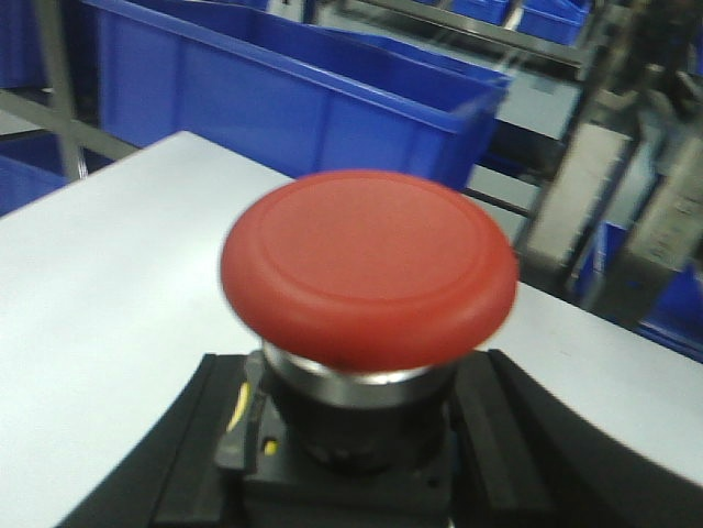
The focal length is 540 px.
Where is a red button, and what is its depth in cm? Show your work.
Location: (359, 270)
Opposite edges: (221, 271), (516, 271)
Span in the image = 516 - 221 = 295 px
Physical span ~ 4.4 cm
Distance = focal length * physical span / span in the image = 540 * 4.4 / 295 = 8.1 cm
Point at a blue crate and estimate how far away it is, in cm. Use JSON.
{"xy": [305, 99], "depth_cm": 57.4}
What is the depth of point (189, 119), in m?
0.641
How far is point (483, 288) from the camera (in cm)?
7.6
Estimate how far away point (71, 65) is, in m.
0.723
